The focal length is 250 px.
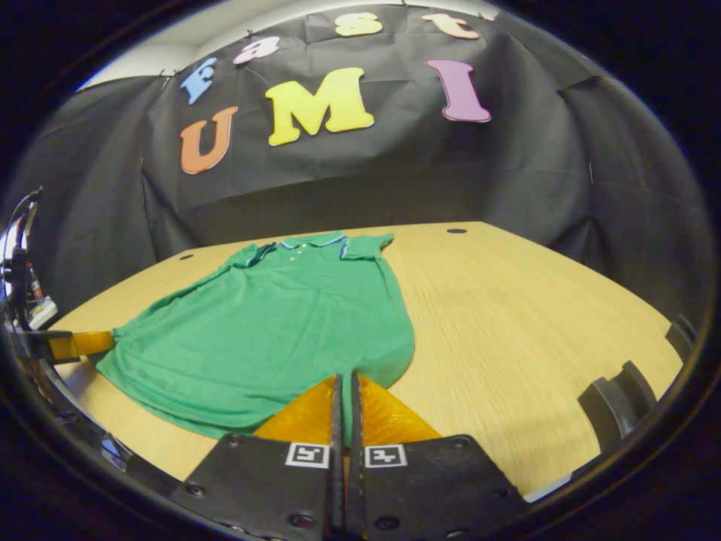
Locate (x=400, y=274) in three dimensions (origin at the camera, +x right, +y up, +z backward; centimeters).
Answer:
(6.3, -0.7, -37.1)

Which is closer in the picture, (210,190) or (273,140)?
(273,140)

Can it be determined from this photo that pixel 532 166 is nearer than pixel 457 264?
No

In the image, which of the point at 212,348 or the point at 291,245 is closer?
the point at 212,348

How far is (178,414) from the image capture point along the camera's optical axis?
10.9cm

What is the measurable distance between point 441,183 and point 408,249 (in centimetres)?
32.9

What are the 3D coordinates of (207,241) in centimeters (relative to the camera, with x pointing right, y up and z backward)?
(-59.5, 13.4, -79.6)

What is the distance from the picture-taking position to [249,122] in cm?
62.9

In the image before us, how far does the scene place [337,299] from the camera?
0.307 metres

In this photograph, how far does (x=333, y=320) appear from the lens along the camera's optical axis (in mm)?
260

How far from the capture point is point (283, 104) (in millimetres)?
596

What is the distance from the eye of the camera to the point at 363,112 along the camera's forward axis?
57.9 centimetres

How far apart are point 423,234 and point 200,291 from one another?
1.756ft

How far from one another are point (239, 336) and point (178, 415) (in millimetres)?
133

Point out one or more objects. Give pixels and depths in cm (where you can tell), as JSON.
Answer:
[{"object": "shirt", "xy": [274, 324], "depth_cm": 25.8}, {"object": "black bracket", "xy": [619, 401]}, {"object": "table", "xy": [529, 316], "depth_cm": 21.6}]

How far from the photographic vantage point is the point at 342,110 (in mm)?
586

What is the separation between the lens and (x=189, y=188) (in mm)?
720

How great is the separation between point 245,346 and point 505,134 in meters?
0.877
